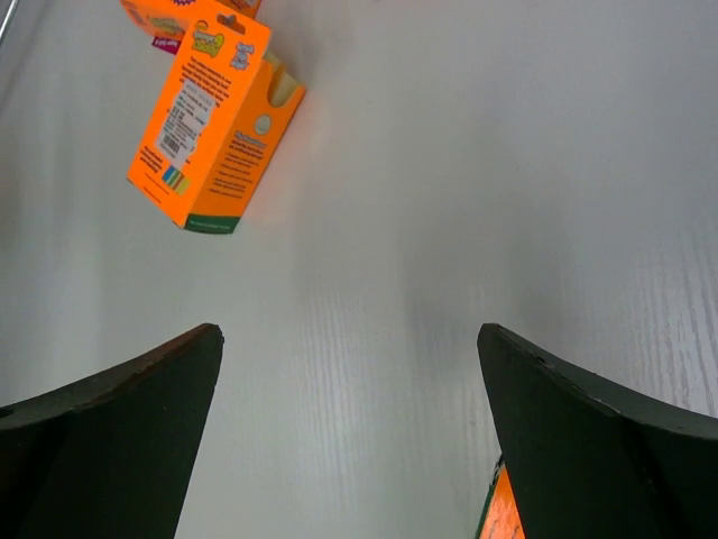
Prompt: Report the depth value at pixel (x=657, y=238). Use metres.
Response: 0.200 m.

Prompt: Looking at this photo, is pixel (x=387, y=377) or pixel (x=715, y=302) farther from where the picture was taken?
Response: Pixel (x=387, y=377).

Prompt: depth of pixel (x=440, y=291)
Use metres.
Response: 0.245 m.

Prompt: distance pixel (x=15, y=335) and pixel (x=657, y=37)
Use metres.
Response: 0.571 m.

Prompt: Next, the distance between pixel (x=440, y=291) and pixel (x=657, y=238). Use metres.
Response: 0.106 m.

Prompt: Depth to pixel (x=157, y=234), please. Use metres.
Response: 0.353 m.

